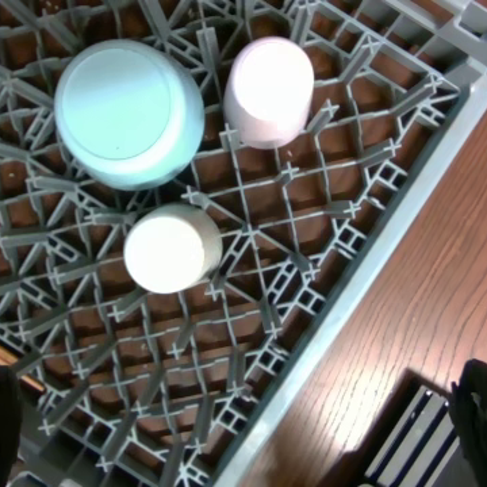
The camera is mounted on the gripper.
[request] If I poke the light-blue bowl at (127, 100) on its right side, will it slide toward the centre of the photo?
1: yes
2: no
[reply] 2: no
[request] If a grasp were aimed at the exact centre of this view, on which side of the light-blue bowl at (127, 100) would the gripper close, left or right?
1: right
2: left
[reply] 1: right
